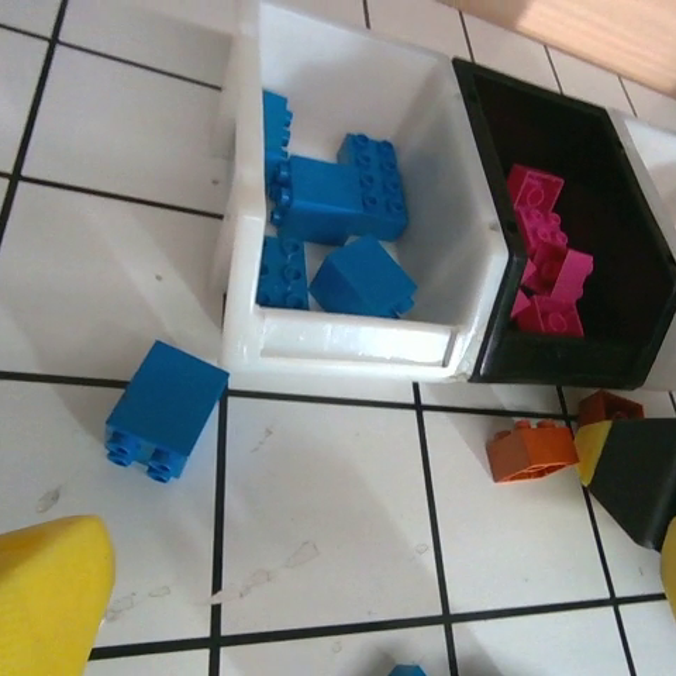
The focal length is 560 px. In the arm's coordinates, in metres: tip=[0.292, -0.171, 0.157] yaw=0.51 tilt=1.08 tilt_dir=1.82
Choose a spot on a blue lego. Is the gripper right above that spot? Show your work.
Blue lego: at (282, 275)
Going straight down, the gripper lands at: (213, 620)
Gap right in the picture: about 0.005 m
Gap up in the picture: about 0.146 m
Picture right, in the arm's axes = (cos(yaw), sin(yaw)) = (cos(0.51), sin(0.51)) = (0.873, 0.488)
Picture up, in the arm's axes = (-sin(yaw), cos(yaw)) = (-0.488, 0.873)
Move = gap right * picture right + gap up * picture up = 0.005 * (0.873, 0.488) + 0.146 * (-0.488, 0.873) = (-0.067, 0.130) m
Goal = tip + move = (0.292, -0.171) + (-0.067, 0.130) = (0.225, -0.041) m
Distance to move = sqrt((-0.067)^2 + 0.130^2) = 0.146 m
Lined up (within 0.02 m)? 0.146 >= 0.02, so no
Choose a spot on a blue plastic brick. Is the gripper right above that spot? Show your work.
Blue plastic brick: at (159, 416)
Going straight down, the gripper lands at: (213, 620)
Gap right in the picture: about -0.035 m
Gap up in the picture: about 0.064 m
Picture right, in the arm's axes = (cos(yaw), sin(yaw)) = (cos(0.51), sin(0.51)) = (0.873, 0.488)
Picture up, in the arm's axes = (-sin(yaw), cos(yaw)) = (-0.488, 0.873)
Move = gap right * picture right + gap up * picture up = -0.035 * (0.873, 0.488) + 0.064 * (-0.488, 0.873) = (-0.062, 0.039) m
Goal = tip + move = (0.292, -0.171) + (-0.062, 0.039) = (0.230, -0.132) m
Distance to move = sqrt((-0.062)^2 + 0.039^2) = 0.073 m
Lined up (within 0.02 m)? 0.073 >= 0.02, so no
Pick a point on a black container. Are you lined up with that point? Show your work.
Black container: at (528, 126)
Going straight down, the gripper lands at: (213, 620)
Gap right in the picture: about 0.143 m
Gap up in the picture: about 0.283 m
Picture right, in the arm's axes = (cos(yaw), sin(yaw)) = (cos(0.51), sin(0.51)) = (0.873, 0.488)
Picture up, in the arm's axes = (-sin(yaw), cos(yaw)) = (-0.488, 0.873)
Move = gap right * picture right + gap up * picture up = 0.143 * (0.873, 0.488) + 0.283 * (-0.488, 0.873) = (-0.013, 0.317) m
Goal = tip + move = (0.292, -0.171) + (-0.013, 0.317) = (0.279, 0.146) m
Distance to move = sqrt((-0.013)^2 + 0.317^2) = 0.317 m
Lined up (within 0.02 m)? 0.317 >= 0.02, so no
